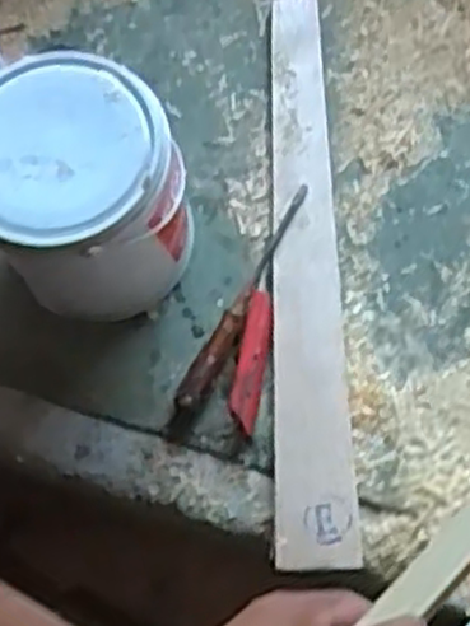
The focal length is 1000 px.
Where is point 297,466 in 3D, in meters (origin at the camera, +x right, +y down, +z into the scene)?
(0.057, 0.139, 0.903)

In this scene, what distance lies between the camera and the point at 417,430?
0.912 metres

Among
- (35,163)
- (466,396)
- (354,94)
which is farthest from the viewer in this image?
(354,94)

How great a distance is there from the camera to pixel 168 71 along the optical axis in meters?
1.070

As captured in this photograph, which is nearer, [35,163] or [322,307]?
[35,163]

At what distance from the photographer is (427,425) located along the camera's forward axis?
91.3cm

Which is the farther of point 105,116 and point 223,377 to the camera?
point 223,377

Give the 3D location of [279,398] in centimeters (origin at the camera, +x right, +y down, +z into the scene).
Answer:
(4.2, 8.0, 93.1)

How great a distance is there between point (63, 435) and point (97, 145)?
11.51 inches

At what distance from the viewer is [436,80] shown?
1.030m

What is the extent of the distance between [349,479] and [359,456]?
0.102 feet

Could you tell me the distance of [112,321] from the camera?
0.999m

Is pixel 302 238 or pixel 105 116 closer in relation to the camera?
pixel 105 116

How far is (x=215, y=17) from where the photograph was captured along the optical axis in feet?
3.556

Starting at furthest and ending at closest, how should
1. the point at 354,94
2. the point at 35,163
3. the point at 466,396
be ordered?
the point at 354,94, the point at 466,396, the point at 35,163

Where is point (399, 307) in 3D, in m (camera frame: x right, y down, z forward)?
(0.159, -0.005, 0.958)

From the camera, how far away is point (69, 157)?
2.707 feet

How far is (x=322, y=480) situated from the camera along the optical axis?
891 millimetres

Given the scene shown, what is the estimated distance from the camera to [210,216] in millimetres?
999

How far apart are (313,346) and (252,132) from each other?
0.807 feet

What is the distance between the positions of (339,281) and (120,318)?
0.220 metres

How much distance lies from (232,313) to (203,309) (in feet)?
0.112

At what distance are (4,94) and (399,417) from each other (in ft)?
1.479
